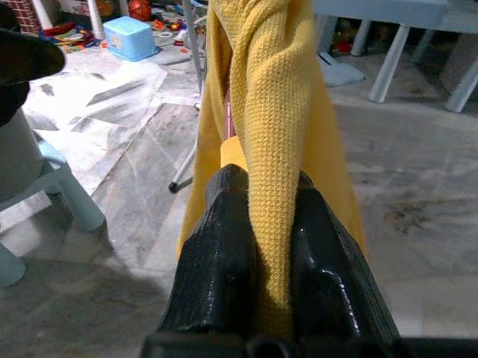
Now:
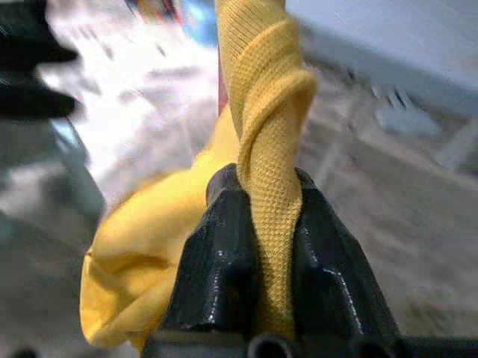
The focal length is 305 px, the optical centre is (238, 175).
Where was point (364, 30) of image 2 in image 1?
out of view
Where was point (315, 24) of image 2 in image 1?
out of view
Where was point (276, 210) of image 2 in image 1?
moved
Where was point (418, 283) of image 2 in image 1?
[391, 191]
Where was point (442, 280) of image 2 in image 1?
[407, 182]
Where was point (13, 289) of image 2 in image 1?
[46, 320]
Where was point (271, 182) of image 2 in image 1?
moved
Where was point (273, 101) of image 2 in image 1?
moved
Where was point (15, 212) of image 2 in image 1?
[19, 253]
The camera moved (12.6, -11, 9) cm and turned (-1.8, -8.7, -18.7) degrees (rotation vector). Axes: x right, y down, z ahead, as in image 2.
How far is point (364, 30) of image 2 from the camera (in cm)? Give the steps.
Match in image 1: out of view, so can't triangulate
Estimated depth ~ 43.1 cm
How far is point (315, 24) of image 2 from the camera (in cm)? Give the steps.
Match in image 1: out of view, so can't triangulate
Estimated depth ~ 42.1 cm
